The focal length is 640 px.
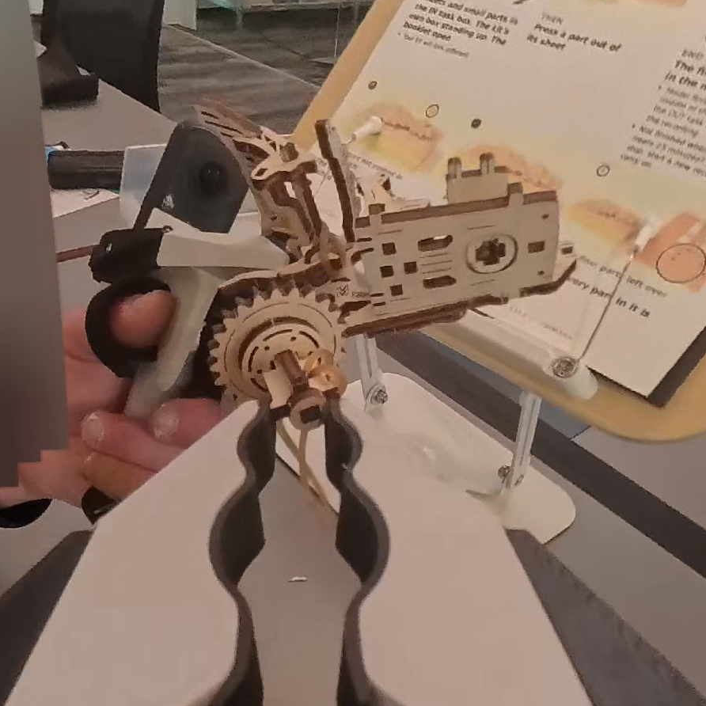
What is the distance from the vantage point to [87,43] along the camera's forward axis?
164.1cm

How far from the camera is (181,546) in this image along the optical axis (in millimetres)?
85

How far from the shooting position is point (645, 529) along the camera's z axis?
1.637ft

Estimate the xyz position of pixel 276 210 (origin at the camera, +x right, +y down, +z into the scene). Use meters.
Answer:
(-0.024, -0.039, 0.200)

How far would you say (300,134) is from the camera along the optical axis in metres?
0.49

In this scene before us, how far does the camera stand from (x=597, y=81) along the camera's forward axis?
1.356ft

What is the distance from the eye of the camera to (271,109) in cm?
372.8

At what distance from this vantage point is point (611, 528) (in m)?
0.49

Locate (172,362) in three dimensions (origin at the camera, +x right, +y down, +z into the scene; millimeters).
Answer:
(-69, 6, 236)

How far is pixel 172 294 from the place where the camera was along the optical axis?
0.25 m

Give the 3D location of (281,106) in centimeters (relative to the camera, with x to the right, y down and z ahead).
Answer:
(-42.7, -129.0, 378.7)

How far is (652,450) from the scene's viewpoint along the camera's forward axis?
22.90 inches
